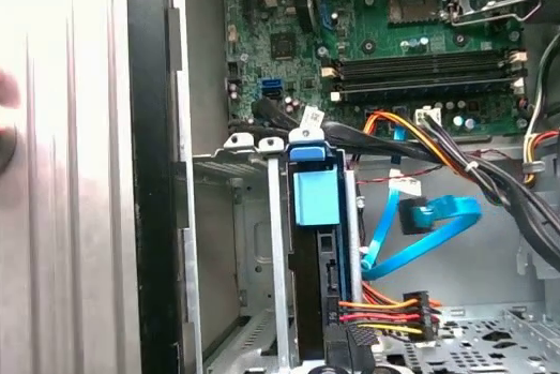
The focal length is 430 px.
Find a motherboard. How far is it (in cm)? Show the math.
Pixel: (345, 27)
Opposite edges: (226, 30), (521, 30)
Apparent size = 521 - 226 = 295 px
Real size ≈ 24.4 cm
Distance from the camera = focal length * real size / apparent size = 430 * 24.4 / 295 = 35.6 cm
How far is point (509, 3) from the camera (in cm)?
32.4
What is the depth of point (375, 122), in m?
0.318
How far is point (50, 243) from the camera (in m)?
0.383
